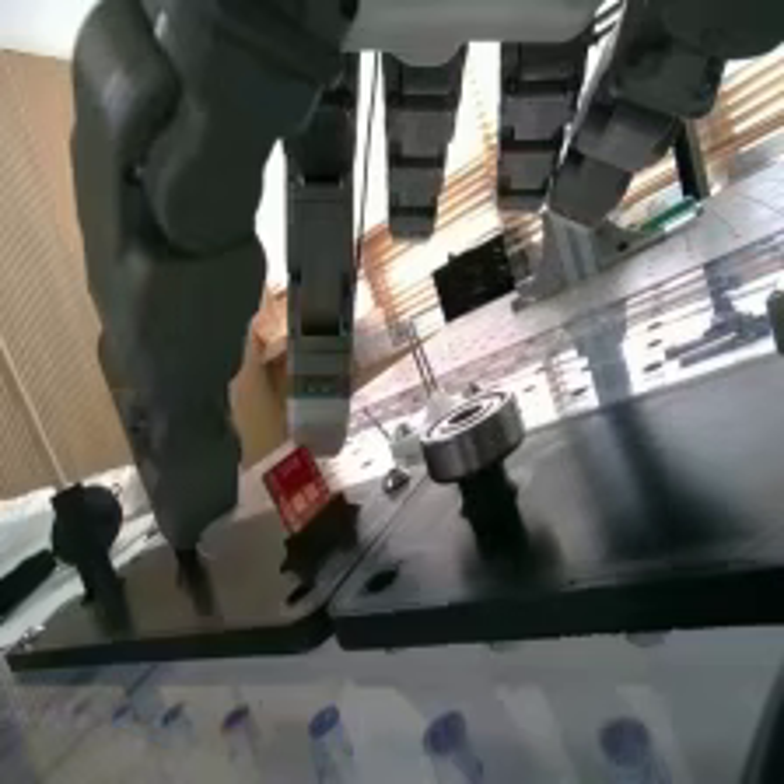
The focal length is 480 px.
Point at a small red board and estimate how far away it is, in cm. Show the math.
Position in the image: (299, 488)
Edge pixels: (274, 501), (324, 476)
Size in the image = √((324 − 274)² + (501 − 476)²) = 56 px
Real size ≈ 1.7 cm
Distance from the camera = focal length × real size ÷ size in the image = 480 × 1.7 ÷ 56 = 14.6 cm
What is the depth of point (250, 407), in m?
3.34
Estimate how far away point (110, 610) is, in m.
0.19
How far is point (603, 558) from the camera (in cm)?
7.6
